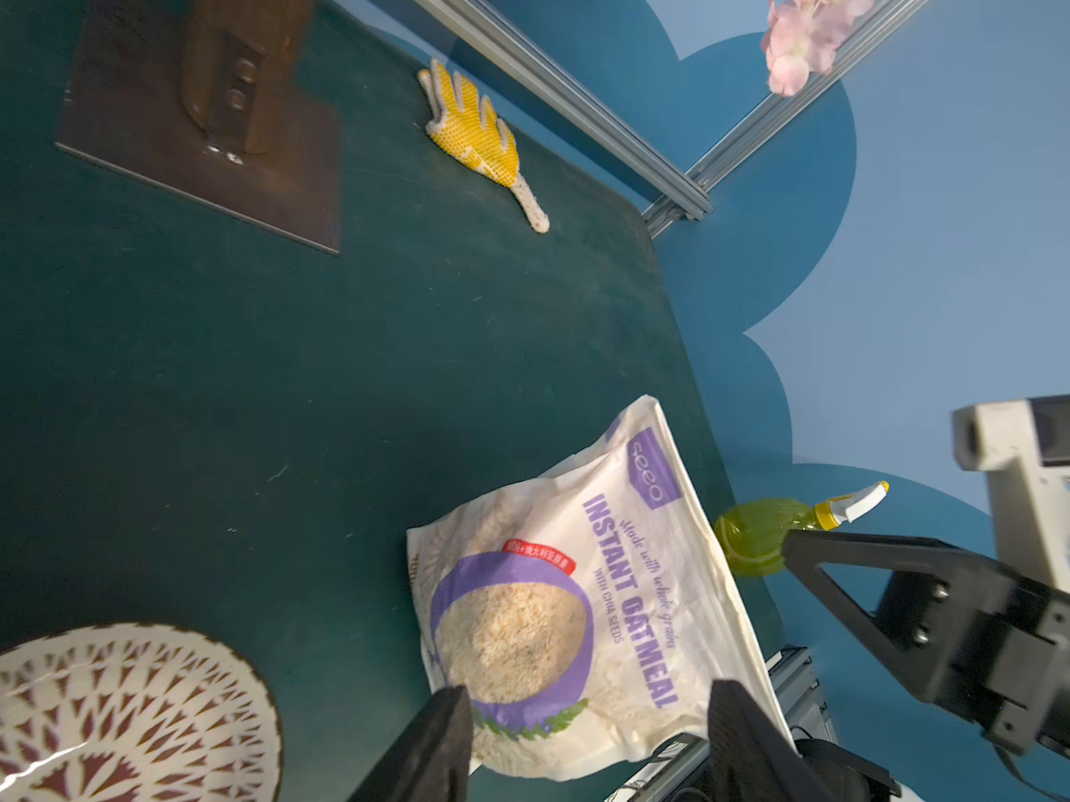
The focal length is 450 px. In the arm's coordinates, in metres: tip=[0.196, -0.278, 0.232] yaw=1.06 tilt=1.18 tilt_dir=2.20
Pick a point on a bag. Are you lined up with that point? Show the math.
Bag: pixel (584, 619)
Going straight down, the gripper lands at: (288, 701)
Offset right in the picture ≈ 0.077 m
Offset up in the picture ≈ 0.030 m
Picture right, in the arm's axes = (cos(yaw), sin(yaw)) = (cos(1.06), sin(1.06)) = (0.489, 0.872)
Picture up, in the arm's axes = (-sin(yaw), cos(yaw)) = (-0.872, 0.489)
Move = offset right × picture right + offset up × picture up = 0.077 × (0.489, 0.872) + 0.030 × (-0.872, 0.489) = (0.011, 0.082) m
Goal = tip + move = (0.196, -0.278) + (0.011, 0.082) = (0.207, -0.196) m
Length of the move = √(0.011² + 0.082²) = 0.083 m
Lined up (within 0.02 m)? 0.083 ≥ 0.02, so no
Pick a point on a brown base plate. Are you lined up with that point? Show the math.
Brown base plate: pixel (129, 129)
Going straight down, the gripper lands at: (288, 701)
Offset right in the picture ≈ -0.164 m
Offset up in the picture ≈ 0.269 m
Picture right, in the arm's axes = (cos(yaw), sin(yaw)) = (cos(1.06), sin(1.06)) = (0.489, 0.872)
Picture up, in the arm's axes = (-sin(yaw), cos(yaw)) = (-0.872, 0.489)
Move = offset right × picture right + offset up × picture up = -0.164 × (0.489, 0.872) + 0.269 × (-0.872, 0.489) = (-0.315, -0.011) m
Goal = tip + move = (0.196, -0.278) + (-0.315, -0.011) = (-0.119, -0.289) m
Length of the move = √((-0.315)² + (-0.011)²) = 0.315 m
Lined up (within 0.02 m)? 0.315 ≥ 0.02, so no
